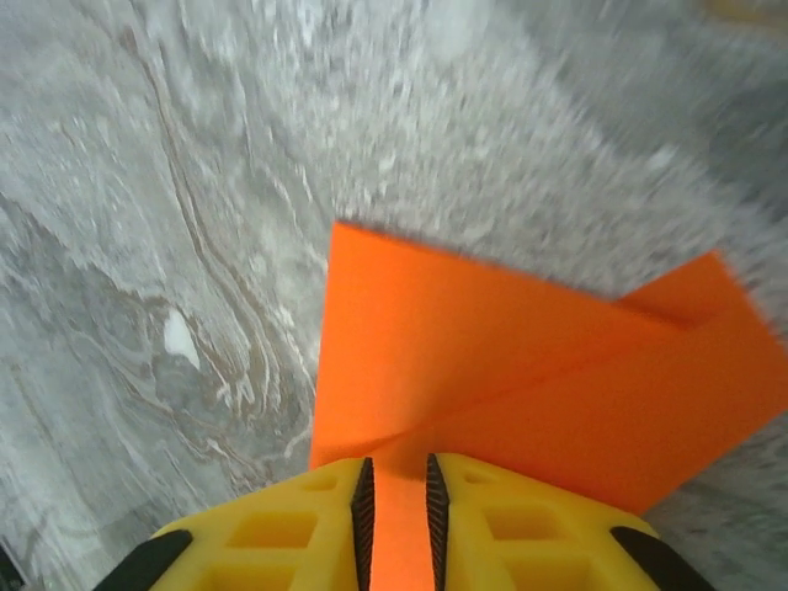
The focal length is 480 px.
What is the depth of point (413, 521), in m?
0.103
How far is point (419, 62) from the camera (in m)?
0.084
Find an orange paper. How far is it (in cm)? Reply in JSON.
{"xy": [600, 399], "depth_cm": 7.4}
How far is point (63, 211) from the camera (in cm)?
19.8
